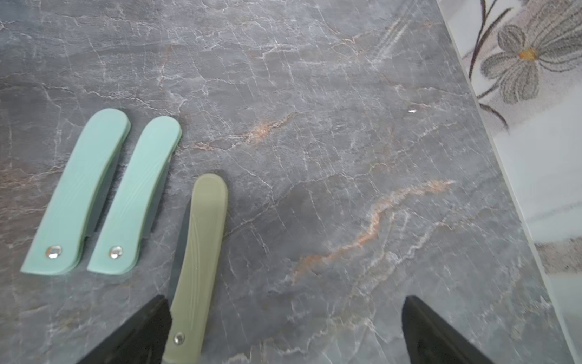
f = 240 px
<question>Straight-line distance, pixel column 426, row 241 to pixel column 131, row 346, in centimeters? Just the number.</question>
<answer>20.8</answer>
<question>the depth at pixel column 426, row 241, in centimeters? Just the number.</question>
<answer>20.4</answer>
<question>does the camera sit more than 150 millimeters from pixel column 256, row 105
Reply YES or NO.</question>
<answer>YES.</answer>
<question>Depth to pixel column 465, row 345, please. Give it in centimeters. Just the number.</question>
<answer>7.4</answer>
